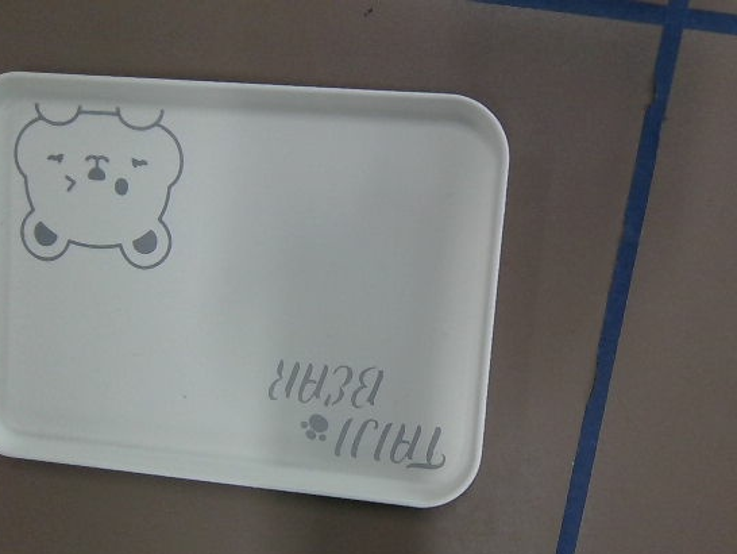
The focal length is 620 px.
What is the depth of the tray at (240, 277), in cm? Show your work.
Physical size: about 22.4 cm
Opposite edges: (226, 481), (246, 86)
Size in the image = sqrt((246 - 226)^2 + (481 - 86)^2) = 396 px
Depth = focal length * physical size / size in the image = 620 * 22.4 / 396 = 35.1 cm
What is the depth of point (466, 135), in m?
0.333
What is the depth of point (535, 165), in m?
0.333
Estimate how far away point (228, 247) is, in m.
0.355
